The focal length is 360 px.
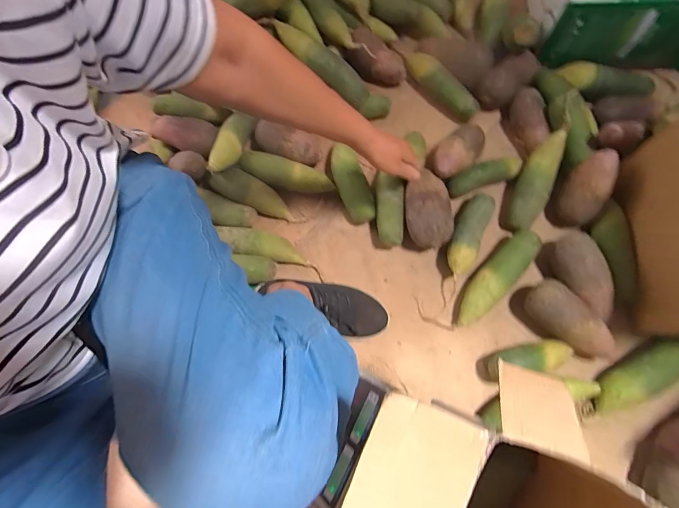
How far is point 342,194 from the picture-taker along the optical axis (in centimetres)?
70.6

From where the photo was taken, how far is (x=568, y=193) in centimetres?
67.2

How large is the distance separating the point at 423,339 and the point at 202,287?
47.9 cm

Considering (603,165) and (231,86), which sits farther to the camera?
(603,165)

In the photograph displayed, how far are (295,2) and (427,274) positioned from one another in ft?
2.025

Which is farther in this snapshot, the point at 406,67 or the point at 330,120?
the point at 406,67

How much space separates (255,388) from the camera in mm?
219

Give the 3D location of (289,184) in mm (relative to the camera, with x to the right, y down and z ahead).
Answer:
(-98, -136, 700)

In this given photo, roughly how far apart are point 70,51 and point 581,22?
0.869m

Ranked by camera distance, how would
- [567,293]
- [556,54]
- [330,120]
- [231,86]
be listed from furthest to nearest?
[556,54], [567,293], [330,120], [231,86]

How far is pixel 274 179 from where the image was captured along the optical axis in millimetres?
702

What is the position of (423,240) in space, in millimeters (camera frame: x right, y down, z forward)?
(147, -24, 632)

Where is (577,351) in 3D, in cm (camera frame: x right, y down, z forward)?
(41.1, 16.9, 62.2)

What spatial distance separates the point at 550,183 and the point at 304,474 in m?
0.663

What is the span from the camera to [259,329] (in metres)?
0.253

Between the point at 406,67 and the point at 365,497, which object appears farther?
the point at 406,67

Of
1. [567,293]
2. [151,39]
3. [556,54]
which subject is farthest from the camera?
[556,54]

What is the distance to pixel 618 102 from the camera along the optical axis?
711 mm

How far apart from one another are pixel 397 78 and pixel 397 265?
1.354 ft

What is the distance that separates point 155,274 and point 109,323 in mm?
47

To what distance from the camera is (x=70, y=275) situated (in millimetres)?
243

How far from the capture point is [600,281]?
1.942 feet

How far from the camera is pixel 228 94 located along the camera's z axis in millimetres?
348
